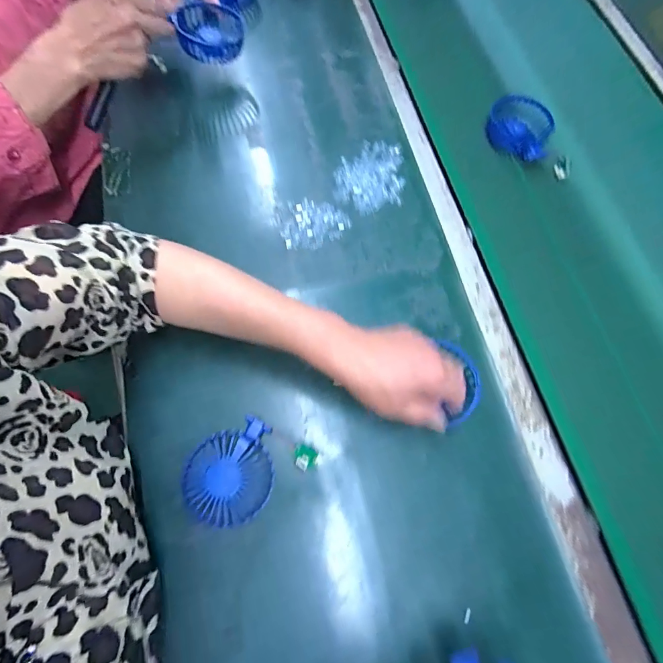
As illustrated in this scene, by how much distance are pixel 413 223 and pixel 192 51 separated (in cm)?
37.3

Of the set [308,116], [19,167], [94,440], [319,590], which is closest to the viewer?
[94,440]

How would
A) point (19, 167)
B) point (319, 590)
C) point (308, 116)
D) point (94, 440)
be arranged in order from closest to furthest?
point (94, 440) → point (319, 590) → point (19, 167) → point (308, 116)

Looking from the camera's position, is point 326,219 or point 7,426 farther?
point 326,219

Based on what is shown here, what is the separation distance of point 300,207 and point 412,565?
415mm

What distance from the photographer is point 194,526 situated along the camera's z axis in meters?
0.369

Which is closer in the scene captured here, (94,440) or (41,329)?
(41,329)

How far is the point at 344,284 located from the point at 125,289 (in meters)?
0.237

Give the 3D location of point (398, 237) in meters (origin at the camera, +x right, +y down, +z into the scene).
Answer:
(0.085, -0.118, 0.480)

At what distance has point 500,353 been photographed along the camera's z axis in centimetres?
44.0

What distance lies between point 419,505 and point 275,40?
0.701 metres

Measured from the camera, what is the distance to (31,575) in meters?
0.211

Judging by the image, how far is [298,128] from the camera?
21.14 inches

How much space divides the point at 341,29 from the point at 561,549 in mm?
755

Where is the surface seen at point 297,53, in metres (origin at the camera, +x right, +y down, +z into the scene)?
(-0.052, -0.433, 0.597)

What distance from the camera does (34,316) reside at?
0.821 feet

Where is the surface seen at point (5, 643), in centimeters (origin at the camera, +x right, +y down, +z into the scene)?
(-17.2, 16.4, 20.1)

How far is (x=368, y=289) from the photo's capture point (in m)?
0.460

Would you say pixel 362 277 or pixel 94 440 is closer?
pixel 94 440

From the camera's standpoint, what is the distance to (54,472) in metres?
0.261

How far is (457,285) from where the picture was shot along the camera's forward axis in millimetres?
460

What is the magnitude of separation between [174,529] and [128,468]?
0.084 m

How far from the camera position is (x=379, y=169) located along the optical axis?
0.513 m
